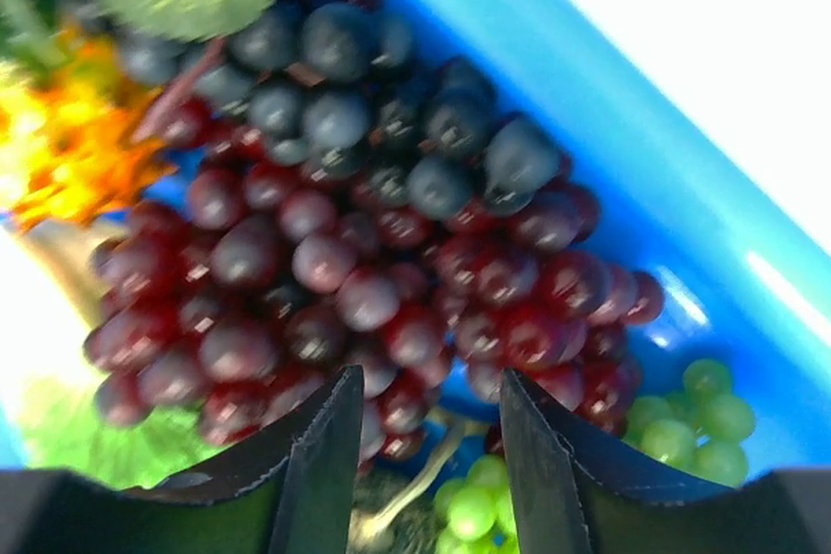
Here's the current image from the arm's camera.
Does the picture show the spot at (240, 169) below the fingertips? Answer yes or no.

No.

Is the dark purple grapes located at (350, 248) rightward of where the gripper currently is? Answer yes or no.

No.

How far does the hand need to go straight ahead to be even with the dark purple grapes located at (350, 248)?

Roughly 5 centimeters.

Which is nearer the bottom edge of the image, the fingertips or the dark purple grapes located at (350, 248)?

The fingertips.

